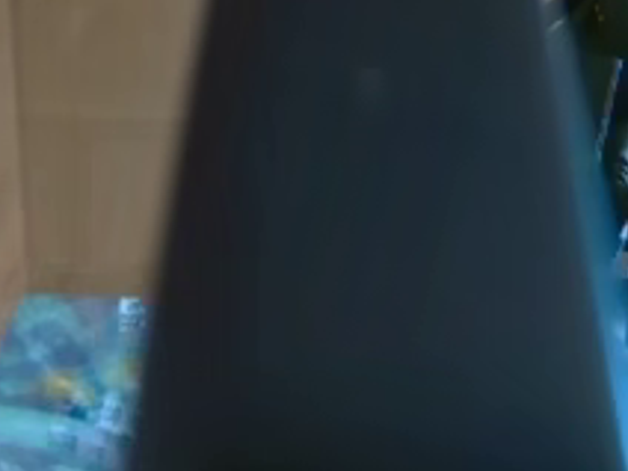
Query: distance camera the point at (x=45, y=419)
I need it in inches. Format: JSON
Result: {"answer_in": 46.3}
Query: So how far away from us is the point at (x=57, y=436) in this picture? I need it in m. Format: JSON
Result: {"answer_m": 1.186}
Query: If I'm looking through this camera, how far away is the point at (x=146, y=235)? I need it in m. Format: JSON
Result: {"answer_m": 1.067}
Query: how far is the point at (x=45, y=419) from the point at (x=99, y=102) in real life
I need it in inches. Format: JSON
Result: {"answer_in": 16.1}
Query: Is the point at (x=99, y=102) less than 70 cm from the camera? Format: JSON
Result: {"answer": false}
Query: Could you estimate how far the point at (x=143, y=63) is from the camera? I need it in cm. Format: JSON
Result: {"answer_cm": 99.1}
